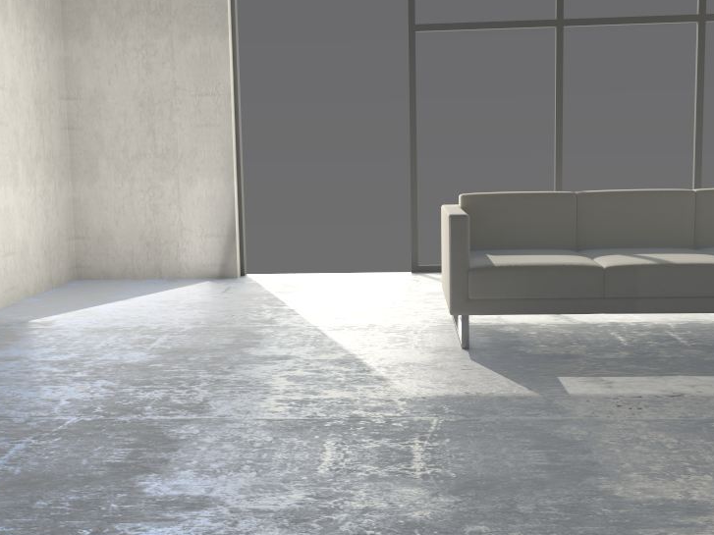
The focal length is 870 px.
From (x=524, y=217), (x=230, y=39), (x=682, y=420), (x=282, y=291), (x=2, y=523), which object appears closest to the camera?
(x=2, y=523)

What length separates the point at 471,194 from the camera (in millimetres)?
4343

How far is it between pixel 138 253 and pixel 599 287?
3.64 metres

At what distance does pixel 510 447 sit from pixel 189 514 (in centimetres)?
97

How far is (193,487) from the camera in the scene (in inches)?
89.6

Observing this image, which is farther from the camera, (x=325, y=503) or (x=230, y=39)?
(x=230, y=39)

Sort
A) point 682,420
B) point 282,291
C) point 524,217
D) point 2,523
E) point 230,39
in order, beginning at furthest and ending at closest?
point 230,39
point 282,291
point 524,217
point 682,420
point 2,523

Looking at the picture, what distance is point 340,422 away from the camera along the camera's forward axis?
2810 millimetres

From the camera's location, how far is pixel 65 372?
11.6 ft

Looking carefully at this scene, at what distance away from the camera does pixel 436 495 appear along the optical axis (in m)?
2.20

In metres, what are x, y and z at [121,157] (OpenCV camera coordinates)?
(-1.69, -0.79, 6.20)

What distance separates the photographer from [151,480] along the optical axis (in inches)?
91.6

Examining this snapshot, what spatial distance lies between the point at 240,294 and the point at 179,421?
2660 millimetres

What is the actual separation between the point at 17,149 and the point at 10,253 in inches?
26.0

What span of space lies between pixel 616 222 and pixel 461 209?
0.80m

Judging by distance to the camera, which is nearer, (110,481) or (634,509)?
(634,509)

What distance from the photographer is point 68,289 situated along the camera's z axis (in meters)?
5.88

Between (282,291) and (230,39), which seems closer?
(282,291)

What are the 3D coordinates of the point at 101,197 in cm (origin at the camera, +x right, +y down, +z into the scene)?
(-185, -50, 624)

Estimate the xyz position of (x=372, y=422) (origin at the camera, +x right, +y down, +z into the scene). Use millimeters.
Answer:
(50, 499, 2806)

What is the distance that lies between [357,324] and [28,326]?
1.74 metres

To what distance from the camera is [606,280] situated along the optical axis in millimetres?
3749

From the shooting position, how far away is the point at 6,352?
3.93m
